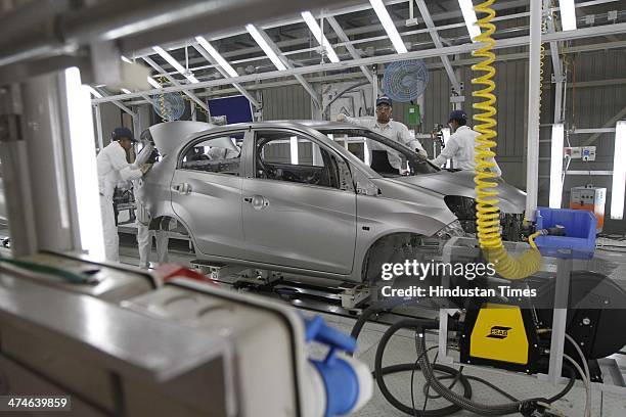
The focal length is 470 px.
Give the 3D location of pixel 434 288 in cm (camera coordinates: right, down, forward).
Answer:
(67, 45, 261)

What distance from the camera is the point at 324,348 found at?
3.09m

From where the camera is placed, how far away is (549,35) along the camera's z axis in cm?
543

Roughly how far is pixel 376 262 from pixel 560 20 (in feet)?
15.3

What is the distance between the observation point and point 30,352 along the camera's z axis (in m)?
0.78

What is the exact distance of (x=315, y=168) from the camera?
5.41 meters

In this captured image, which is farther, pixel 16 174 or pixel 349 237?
pixel 349 237

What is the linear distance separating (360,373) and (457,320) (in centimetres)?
187

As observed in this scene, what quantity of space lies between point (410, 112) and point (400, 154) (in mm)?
2946

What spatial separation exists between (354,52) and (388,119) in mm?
1684

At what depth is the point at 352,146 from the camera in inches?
311

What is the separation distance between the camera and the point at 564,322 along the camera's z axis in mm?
2139

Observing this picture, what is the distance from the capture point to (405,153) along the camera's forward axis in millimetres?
4570

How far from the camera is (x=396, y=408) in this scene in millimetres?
2613

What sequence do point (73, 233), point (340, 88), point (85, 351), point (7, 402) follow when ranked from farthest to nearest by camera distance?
point (340, 88), point (73, 233), point (7, 402), point (85, 351)

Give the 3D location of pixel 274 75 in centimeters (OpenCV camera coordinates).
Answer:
(-61, -212, 744)

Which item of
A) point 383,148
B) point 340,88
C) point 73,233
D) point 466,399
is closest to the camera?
point 73,233

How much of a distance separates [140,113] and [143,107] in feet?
0.57

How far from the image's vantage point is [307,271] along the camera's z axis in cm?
420

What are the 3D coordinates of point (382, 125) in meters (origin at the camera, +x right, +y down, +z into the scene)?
(0.88, -1.07, 6.01)

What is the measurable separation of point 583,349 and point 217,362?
7.62 ft

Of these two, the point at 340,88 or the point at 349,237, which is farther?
the point at 340,88

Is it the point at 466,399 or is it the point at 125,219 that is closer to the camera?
the point at 466,399
